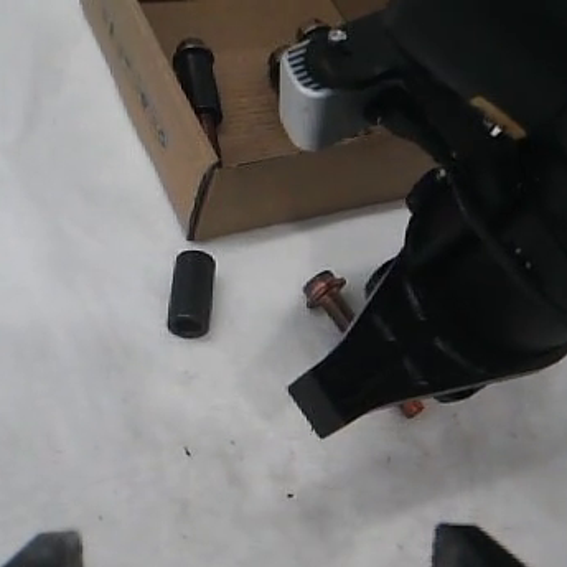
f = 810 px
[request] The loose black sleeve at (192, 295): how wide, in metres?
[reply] about 0.018 m
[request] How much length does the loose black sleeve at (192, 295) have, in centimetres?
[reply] about 3.8 cm
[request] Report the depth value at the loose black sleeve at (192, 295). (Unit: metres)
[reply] about 0.334 m
